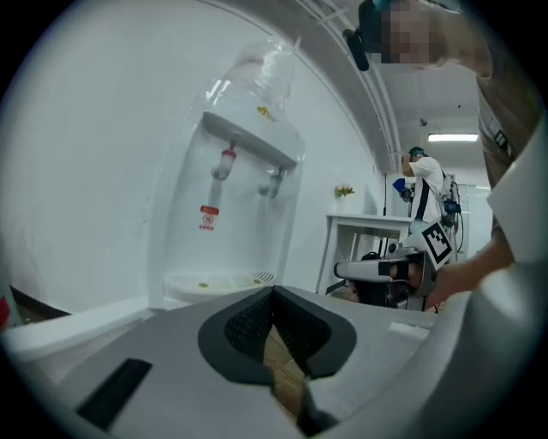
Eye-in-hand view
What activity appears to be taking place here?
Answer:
Someone seems to be using a hand-held gripper near a water dispenser.
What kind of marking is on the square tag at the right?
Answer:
It has a black and white blocky pattern, like a fiducial marker.
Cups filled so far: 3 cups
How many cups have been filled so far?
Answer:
3 cups
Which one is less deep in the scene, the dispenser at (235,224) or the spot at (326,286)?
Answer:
The dispenser at (235,224).
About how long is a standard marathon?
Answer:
About 42 kilometres, or 26 miles
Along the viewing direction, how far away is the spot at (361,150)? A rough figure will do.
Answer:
172cm.
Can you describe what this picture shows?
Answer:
A fisheye view from a gripper shows a white water dispenser against a white wall, with people working with equipment on the right side of the room.
